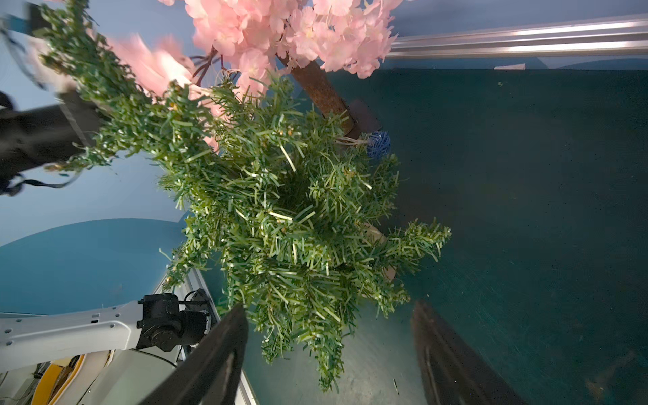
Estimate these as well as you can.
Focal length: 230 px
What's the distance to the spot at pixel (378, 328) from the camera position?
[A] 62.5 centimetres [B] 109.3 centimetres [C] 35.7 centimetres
C
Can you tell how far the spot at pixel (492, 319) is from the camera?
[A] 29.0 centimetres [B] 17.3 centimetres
A
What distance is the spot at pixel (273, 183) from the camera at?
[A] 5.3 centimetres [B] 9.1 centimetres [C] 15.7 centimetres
C
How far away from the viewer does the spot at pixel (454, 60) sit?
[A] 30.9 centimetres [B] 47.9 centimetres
B
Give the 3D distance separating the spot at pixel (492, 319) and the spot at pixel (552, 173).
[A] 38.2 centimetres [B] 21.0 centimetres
B
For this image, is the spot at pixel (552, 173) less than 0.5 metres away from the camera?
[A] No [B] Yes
B
